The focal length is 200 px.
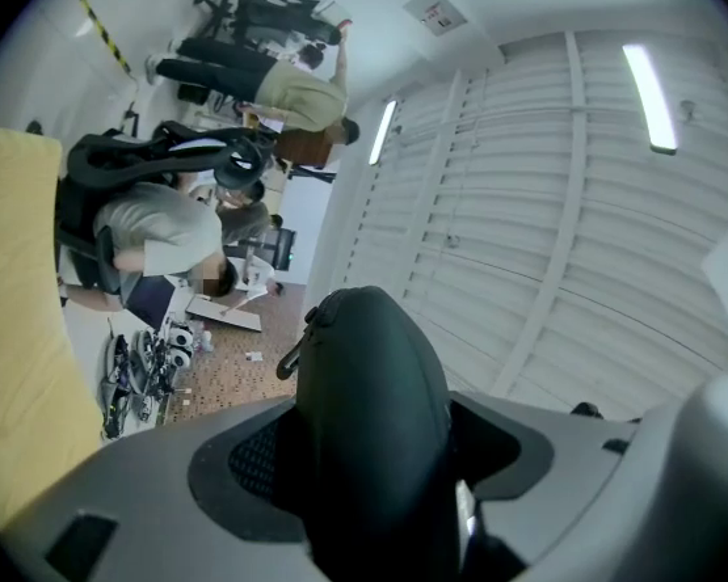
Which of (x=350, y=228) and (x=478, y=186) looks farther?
(x=350, y=228)

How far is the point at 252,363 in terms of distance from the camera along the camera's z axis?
11.062 ft

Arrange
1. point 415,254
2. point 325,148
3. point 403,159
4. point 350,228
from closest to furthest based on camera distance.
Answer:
point 415,254
point 403,159
point 350,228
point 325,148

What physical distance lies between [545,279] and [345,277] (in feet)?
9.98

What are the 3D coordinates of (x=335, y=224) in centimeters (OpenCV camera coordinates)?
(-57.6, -131.5, 382.1)

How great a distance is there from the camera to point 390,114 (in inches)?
97.07

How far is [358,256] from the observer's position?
3.42m

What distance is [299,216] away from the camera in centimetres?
758.6

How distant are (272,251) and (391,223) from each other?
6914 millimetres

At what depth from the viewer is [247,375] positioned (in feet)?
9.98

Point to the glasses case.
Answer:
[370,366]

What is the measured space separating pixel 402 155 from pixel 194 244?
3179 millimetres

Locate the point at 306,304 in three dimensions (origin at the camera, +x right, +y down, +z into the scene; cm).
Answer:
(-123.3, 29.2, 415.3)

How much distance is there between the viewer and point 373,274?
301.2 cm

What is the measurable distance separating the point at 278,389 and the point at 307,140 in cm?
610.4

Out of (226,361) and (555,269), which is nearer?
(555,269)

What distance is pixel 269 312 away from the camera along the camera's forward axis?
545.6cm

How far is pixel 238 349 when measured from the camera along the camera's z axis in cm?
355.9
